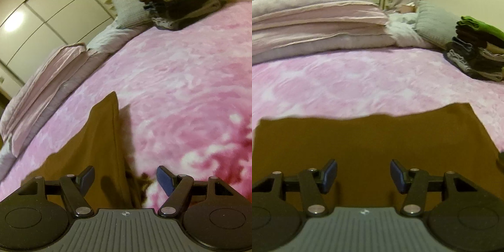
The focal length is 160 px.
What's the distance from my viewpoint to the pink floral bedspread at pixel 325,86? Tell me briefly.
=> Close to 39.9 cm.
What's the distance from my viewpoint to the spot at 275,166? Tell me briefly.
=> Close to 17.4 cm.
What's the distance from my viewpoint to the spot at 258,68? Tell me briefly.
=> Close to 44.4 cm.
What's the distance from my viewpoint to the folded brown garment at pixel 369,141? Tell me briefly.
=> Close to 23.4 cm.
What's the distance from my viewpoint to the spot at 493,114? Tell me briefly.
=> Close to 42.0 cm.
What's the distance from my viewpoint to the spot at 327,134? Tell me briefly.
=> Close to 23.3 cm.
